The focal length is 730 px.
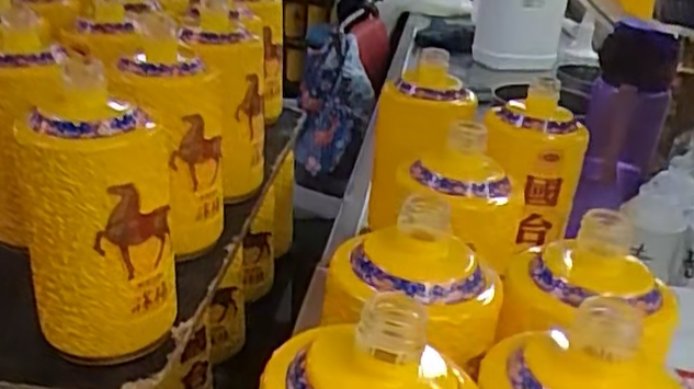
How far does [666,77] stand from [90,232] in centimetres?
48.2

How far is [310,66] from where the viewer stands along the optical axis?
123.5cm

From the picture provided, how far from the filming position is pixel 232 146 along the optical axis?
2.198 feet

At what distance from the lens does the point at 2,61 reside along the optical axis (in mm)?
537

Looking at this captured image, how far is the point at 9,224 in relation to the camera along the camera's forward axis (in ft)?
1.877

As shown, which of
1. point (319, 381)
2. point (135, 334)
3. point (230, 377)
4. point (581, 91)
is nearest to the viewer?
point (319, 381)

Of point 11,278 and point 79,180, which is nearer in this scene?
point 79,180

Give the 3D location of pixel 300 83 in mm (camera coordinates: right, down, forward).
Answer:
(-80, -192, 1275)

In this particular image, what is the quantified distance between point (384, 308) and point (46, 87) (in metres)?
0.359

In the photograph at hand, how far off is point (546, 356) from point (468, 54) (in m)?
1.017

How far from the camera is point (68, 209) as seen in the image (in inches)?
16.60

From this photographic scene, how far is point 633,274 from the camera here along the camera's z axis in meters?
0.379

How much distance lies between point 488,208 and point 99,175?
0.230 m

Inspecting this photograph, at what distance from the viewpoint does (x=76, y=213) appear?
0.422m

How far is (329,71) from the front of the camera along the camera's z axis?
119.7 centimetres

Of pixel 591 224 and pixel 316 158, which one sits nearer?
pixel 591 224

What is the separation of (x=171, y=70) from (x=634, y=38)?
1.289 ft

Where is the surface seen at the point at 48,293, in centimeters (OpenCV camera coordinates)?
(-18.4, 6.1, 45.4)

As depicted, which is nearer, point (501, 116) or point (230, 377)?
point (501, 116)

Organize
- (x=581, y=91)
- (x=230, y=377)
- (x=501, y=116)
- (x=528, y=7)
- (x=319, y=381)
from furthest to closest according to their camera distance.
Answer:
(x=528, y=7)
(x=581, y=91)
(x=230, y=377)
(x=501, y=116)
(x=319, y=381)

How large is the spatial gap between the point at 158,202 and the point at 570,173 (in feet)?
1.050

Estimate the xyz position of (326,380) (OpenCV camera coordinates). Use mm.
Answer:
(-7, 66, 260)

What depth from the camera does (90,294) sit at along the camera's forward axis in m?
0.445
